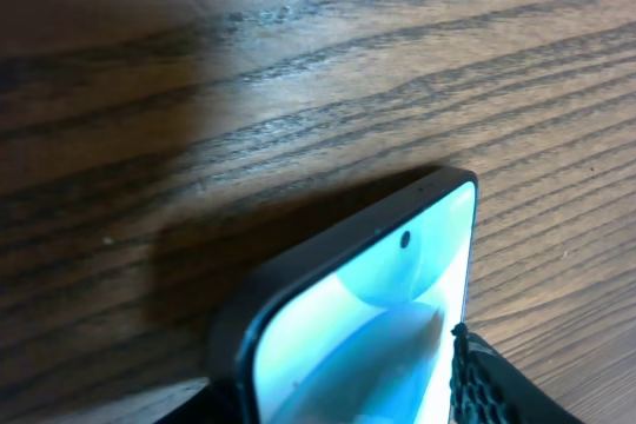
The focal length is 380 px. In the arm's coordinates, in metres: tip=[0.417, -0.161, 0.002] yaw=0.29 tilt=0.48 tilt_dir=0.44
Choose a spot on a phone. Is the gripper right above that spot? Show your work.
Phone: pixel (331, 339)
Where the gripper would land: (371, 348)
Error right in the image: about -0.017 m
Error up in the image: about 0.022 m
Image right, in the arm's axes = (cos(yaw), sin(yaw)) = (cos(0.29), sin(0.29)) = (0.958, 0.286)
Image up, in the arm's axes = (-sin(yaw), cos(yaw)) = (-0.286, 0.958)
Move = error right * image right + error up * image up = -0.017 * (0.958, 0.286) + 0.022 * (-0.286, 0.958) = (-0.023, 0.016) m
New position = tip + move = (0.417, -0.161) + (-0.023, 0.016) = (0.394, -0.145) m
Length of the move = sqrt((-0.023)^2 + 0.016^2) = 0.028 m
Lined up (within 0.02 m)? 0.028 >= 0.02, so no
